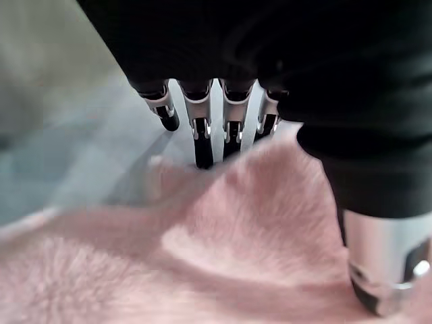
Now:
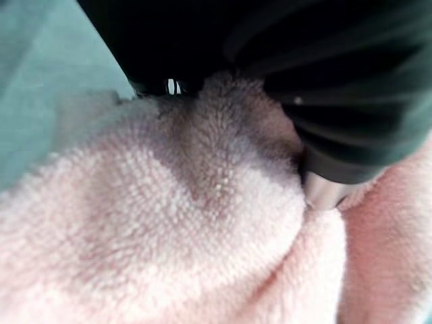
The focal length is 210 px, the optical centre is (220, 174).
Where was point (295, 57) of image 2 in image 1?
on the gripper
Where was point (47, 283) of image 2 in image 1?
out of view
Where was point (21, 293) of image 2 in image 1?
out of view
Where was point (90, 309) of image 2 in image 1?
out of view
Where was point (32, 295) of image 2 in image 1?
out of view
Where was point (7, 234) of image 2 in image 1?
out of view
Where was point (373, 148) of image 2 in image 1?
on the gripper
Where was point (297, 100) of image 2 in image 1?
on the gripper
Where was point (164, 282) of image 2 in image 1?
out of view
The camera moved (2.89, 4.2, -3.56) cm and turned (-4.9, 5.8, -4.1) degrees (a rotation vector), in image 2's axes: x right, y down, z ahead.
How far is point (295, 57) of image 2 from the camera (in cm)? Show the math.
Match in image 1: it moves with the camera, so can't triangulate
Depth by eye ≈ 6.2 cm
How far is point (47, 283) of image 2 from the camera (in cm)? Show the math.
Match in image 1: out of view, so can't triangulate
Depth by eye ≈ 7.9 cm
